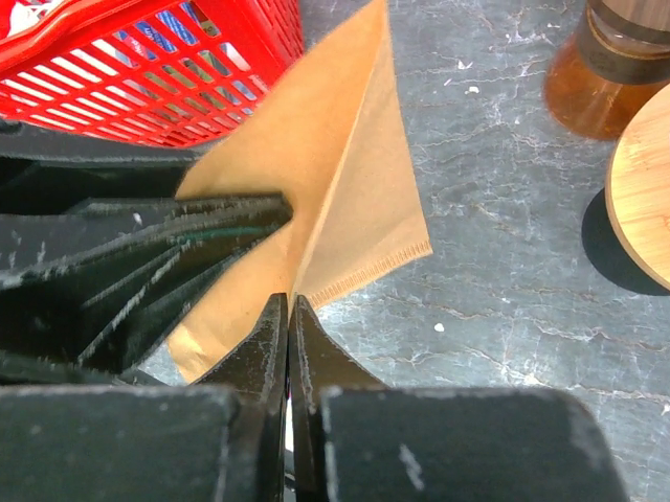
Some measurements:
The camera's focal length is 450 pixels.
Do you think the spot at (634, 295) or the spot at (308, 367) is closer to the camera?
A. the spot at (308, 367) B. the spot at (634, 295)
A
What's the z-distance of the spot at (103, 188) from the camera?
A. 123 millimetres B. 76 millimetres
A
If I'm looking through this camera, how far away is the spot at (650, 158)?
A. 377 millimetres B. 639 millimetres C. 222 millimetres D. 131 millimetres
C
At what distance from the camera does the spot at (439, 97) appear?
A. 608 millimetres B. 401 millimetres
B
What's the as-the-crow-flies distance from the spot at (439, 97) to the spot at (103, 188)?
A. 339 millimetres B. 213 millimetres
A
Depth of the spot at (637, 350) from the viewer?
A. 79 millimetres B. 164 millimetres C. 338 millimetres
C
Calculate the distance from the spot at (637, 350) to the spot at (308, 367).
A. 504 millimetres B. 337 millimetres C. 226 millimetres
B
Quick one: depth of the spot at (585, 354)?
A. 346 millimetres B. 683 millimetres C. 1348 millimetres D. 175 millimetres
A
